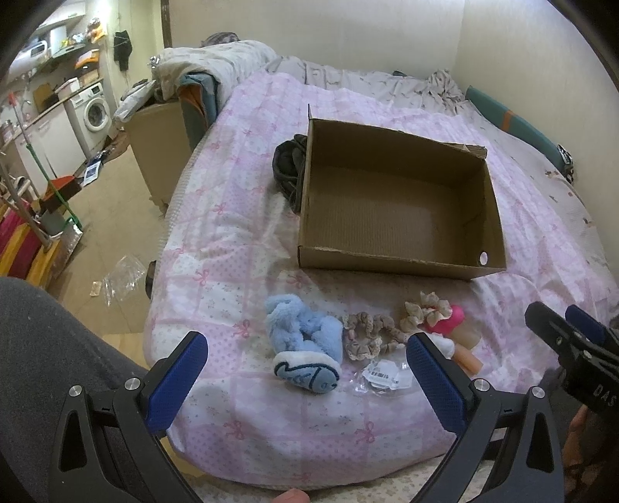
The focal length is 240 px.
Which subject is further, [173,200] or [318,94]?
[318,94]

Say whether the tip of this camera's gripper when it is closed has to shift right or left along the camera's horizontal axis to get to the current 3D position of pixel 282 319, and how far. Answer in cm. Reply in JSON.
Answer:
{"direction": "left", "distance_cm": 2.1}

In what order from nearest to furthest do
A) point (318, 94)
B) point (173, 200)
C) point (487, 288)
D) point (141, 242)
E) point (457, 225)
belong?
point (487, 288) → point (457, 225) → point (173, 200) → point (318, 94) → point (141, 242)

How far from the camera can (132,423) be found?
0.042m

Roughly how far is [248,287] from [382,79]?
56.74 inches

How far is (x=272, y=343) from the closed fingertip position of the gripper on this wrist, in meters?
0.097

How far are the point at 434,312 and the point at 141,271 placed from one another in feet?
3.529

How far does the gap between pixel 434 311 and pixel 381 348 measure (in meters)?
0.079

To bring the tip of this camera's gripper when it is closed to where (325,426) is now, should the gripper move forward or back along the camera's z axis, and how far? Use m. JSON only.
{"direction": "forward", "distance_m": 0.059}

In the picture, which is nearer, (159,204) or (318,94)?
(318,94)

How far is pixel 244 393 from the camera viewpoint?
0.644 ft

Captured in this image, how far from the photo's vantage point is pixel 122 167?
1.364 m

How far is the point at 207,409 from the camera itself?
18.5 cm

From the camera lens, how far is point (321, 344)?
22.1cm

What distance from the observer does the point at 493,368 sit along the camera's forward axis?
9.03 inches

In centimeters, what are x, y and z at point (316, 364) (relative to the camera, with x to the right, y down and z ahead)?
(0.9, 8.8, 19.4)

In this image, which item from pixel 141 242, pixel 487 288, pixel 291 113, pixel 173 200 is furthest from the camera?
pixel 141 242

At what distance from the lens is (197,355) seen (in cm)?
9.7

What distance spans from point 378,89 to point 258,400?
4.263 feet

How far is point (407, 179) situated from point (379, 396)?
1.116ft

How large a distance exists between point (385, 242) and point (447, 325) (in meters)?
0.150

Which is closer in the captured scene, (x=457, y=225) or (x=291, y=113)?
(x=457, y=225)

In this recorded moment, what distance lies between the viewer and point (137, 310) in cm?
76.7

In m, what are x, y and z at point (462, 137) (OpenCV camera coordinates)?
(0.592, -0.476, 0.668)

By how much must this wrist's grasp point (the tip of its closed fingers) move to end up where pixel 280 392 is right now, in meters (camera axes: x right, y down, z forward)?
(-0.025, 0.088, 0.072)

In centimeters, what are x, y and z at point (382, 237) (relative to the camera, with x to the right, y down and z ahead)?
(11.2, -3.8, 33.9)

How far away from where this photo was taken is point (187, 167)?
0.449 metres
